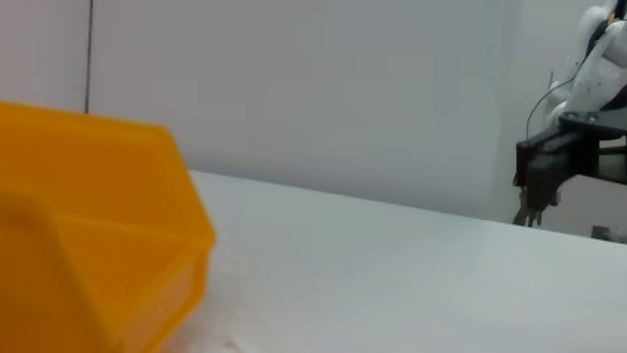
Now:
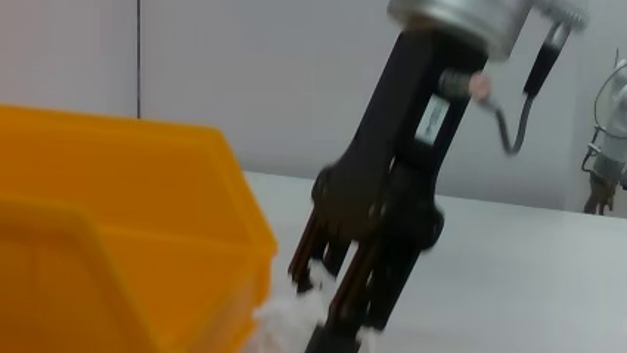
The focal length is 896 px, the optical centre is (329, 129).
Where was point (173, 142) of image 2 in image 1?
[123, 137]
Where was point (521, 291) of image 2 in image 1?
[439, 291]
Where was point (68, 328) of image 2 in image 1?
[21, 302]
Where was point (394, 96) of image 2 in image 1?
moved
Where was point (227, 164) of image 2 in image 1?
[173, 160]
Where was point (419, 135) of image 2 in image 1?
moved
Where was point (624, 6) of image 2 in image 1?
[561, 30]
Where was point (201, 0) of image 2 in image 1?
[153, 3]
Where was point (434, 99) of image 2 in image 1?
moved
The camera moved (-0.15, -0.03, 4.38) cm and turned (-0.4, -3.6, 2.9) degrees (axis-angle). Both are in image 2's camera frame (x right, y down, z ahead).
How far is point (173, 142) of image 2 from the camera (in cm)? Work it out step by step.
Match in image 1: (123, 137)
Lens distortion: small
Without the rotation = (123, 137) rotated by (0.4, 3.6, -2.9) degrees = (182, 140)
Parallax in x = 182 − 173 = 9 px, too small to triangulate
Depth by eye ≈ 47.0 cm
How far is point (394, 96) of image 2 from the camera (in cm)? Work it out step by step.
Match in image 1: it moved, so can't triangulate
Depth by eye ≈ 41.1 cm
